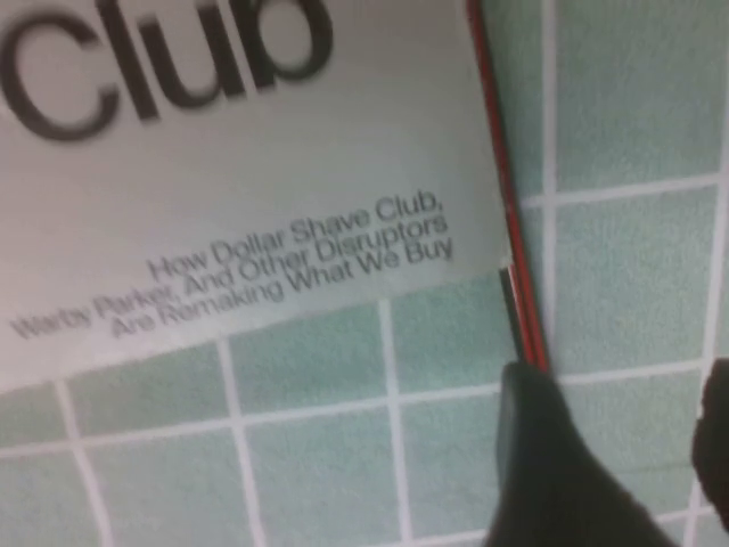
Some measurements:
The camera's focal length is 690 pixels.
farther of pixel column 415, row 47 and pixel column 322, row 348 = pixel column 322, row 348
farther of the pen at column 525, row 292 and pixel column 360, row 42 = pen at column 525, row 292
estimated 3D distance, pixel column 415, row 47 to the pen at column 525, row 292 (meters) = 0.067
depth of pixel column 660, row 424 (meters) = 0.181
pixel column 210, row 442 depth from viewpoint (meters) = 0.175
